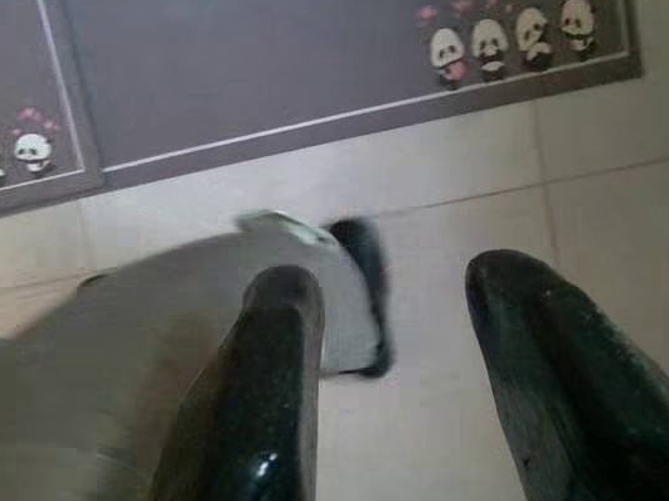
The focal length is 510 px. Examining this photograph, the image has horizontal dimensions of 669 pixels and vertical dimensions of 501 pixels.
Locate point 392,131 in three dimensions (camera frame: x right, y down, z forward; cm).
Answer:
(6.9, -14.2, 60.6)

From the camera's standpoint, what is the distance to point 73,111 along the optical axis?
2.037 feet

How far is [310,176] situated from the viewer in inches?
24.25

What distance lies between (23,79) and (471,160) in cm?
55.2

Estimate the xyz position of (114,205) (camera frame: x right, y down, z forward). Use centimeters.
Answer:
(-27.3, -5.5, 63.1)

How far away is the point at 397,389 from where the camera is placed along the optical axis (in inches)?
24.37

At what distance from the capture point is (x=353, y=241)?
60.8cm

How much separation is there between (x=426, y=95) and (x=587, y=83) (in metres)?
0.186

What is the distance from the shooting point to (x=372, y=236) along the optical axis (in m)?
0.616

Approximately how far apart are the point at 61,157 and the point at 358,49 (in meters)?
0.385

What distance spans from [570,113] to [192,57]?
0.452 metres

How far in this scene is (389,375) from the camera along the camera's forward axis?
0.619m

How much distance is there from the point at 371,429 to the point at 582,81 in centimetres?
48.6

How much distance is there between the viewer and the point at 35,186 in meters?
0.631

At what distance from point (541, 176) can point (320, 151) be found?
0.864 ft

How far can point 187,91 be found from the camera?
0.615 meters

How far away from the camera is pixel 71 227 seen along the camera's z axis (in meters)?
0.636

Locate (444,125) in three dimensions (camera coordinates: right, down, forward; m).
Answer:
(0.130, -0.148, 0.602)
